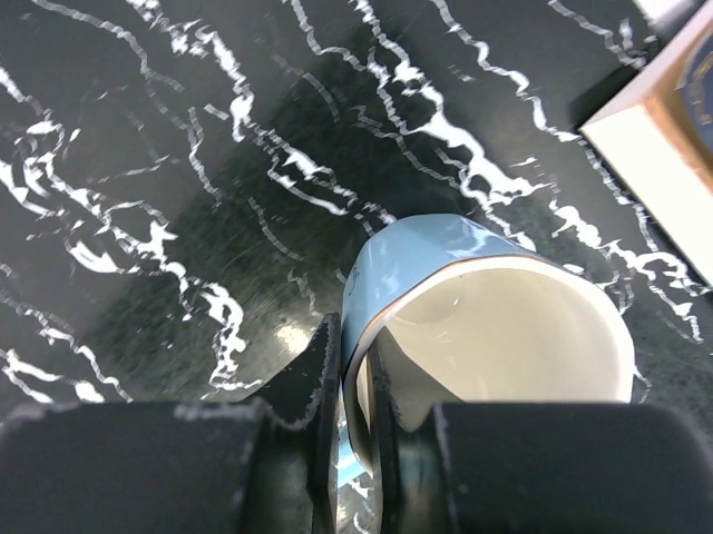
Say whether the light blue mug at x=446, y=256 sits closer to the lens than the light blue cup at x=490, y=323 does.
Answer: yep
What is the depth value of pixel x=500, y=325 (cm)?
Answer: 18.4 centimetres
the depth at pixel x=453, y=193 (cm)?
Answer: 22.2 centimetres
Estimate, in the real 3D scene, the distance from the light blue mug at x=446, y=256 to the light blue cup at x=490, y=323. Answer in cm.
Answer: 7.9 centimetres
I want to know how far pixel x=670, y=350 is from the camera. Answer in cm.
Answer: 24.5 centimetres
